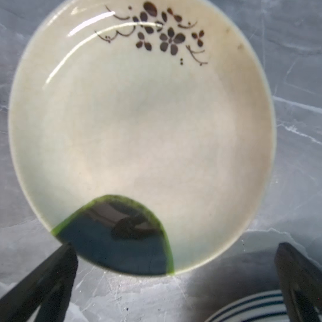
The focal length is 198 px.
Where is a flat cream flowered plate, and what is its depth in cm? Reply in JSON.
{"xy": [141, 128], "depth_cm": 13.4}
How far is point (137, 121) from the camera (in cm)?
13.4
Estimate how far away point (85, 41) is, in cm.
11.7
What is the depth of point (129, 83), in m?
0.13
